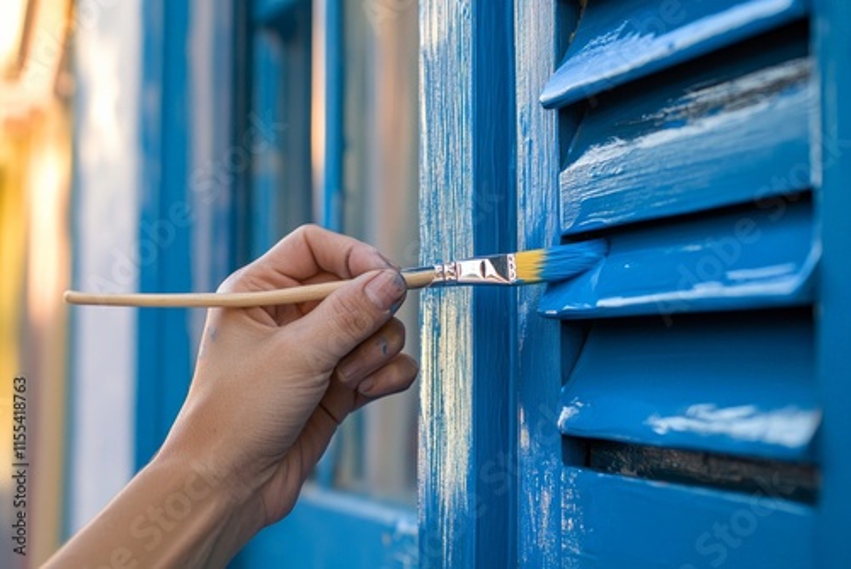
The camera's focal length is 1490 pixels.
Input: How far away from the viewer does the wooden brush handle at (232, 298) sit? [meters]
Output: 0.592 meters
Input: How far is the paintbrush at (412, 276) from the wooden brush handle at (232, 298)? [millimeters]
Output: 75 millimeters
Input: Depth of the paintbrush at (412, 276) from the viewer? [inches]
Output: 22.6 inches
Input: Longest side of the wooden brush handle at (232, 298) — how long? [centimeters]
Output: 14.4 centimeters
